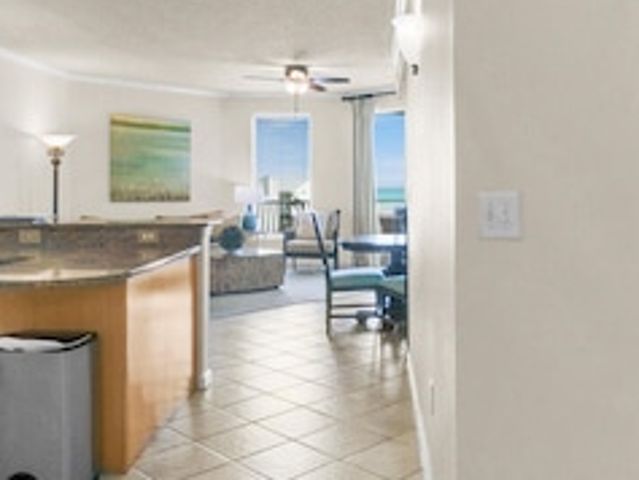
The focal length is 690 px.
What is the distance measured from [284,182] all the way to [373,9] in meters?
4.85

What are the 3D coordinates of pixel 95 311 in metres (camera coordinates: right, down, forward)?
(-0.97, 0.32, 3.13)

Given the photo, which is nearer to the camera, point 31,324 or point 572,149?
point 572,149

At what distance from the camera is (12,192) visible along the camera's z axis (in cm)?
736

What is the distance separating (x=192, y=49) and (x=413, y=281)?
4.12 m

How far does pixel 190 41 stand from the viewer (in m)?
6.59

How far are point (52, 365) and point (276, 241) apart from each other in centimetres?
675

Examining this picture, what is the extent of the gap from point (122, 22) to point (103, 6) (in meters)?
0.50

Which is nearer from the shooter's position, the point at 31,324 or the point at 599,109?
the point at 599,109

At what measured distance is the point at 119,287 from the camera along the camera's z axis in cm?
309

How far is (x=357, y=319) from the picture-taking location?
6.40 meters

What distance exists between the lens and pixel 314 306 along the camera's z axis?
7.43 m

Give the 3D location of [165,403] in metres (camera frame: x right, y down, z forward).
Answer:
(-0.81, 0.89, 3.80)

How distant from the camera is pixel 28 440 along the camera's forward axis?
9.18 ft

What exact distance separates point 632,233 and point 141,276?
234 cm

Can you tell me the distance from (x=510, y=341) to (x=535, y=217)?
30 centimetres

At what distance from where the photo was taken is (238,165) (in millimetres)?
9879

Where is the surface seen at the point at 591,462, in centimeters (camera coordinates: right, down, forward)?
(62, 50, 148)

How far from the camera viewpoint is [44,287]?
9.12 ft

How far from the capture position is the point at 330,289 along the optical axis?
6.00m

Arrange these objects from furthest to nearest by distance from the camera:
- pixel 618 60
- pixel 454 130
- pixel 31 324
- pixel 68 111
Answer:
pixel 68 111 > pixel 31 324 > pixel 454 130 > pixel 618 60

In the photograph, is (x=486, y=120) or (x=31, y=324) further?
(x=31, y=324)

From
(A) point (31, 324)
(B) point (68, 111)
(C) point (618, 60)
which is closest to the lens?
(C) point (618, 60)
